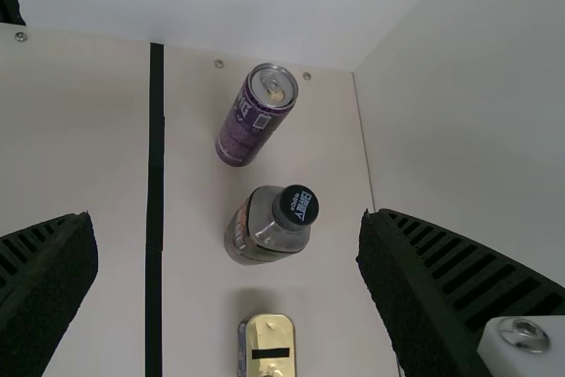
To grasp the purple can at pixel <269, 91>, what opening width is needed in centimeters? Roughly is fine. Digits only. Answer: 5
